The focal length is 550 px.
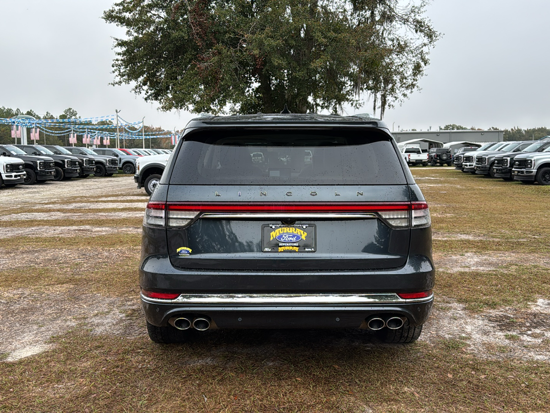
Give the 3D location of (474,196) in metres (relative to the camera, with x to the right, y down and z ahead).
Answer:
(6.36, -0.33, 17.34)

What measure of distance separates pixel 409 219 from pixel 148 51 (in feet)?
76.2

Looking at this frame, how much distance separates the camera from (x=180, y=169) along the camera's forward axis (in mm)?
3398

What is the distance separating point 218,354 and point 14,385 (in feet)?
4.30

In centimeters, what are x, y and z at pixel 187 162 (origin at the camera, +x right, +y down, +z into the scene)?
(-55, -27, 343)

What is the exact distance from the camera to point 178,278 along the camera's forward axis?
323 centimetres

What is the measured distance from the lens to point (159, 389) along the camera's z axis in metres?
3.29

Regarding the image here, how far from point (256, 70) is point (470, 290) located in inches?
801

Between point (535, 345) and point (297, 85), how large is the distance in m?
21.7

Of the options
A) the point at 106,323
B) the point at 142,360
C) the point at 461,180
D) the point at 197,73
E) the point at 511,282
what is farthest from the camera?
the point at 461,180

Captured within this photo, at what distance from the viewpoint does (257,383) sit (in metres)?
3.39

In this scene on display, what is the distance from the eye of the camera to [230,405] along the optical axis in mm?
3096

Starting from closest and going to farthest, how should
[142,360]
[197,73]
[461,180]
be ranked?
[142,360] → [197,73] → [461,180]

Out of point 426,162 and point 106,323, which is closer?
point 106,323

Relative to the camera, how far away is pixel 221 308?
10.5ft

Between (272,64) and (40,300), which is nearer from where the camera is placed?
(40,300)

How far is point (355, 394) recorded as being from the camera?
3.23 metres

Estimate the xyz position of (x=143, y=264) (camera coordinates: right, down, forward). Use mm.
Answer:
(-811, 358, 3382)

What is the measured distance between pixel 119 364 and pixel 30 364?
23.9 inches

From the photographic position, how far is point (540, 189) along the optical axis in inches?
785

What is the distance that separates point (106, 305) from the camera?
200 inches

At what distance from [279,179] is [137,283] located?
123 inches

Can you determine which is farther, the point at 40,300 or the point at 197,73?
the point at 197,73
